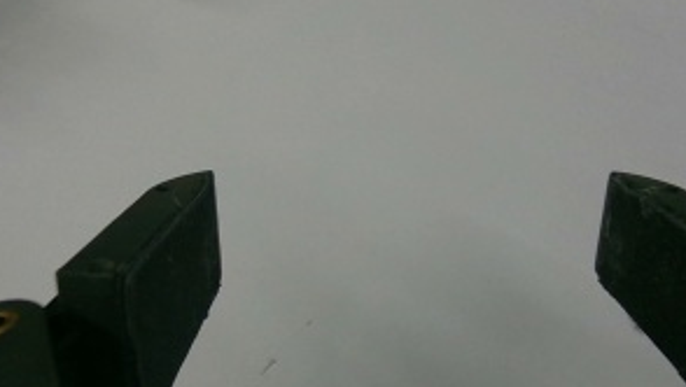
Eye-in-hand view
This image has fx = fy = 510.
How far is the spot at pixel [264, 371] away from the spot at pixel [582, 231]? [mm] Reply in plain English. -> Measured in 3D, the distance from the spot at pixel [264, 371] to the spot at pixel [582, 231] is 124 mm.
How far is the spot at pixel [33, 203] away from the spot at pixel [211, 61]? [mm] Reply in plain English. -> Measured in 3D, the distance from the spot at pixel [33, 203] to the spot at pixel [211, 61] is 106 mm.
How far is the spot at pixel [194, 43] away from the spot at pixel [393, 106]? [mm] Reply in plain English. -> Measured in 3D, the distance from the spot at pixel [194, 43] to the spot at pixel [393, 106] is 120 mm.
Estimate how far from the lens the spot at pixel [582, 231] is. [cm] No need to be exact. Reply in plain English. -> Looking through the camera, the spot at pixel [582, 231] is about 19 cm away.
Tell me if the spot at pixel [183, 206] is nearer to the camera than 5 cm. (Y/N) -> N
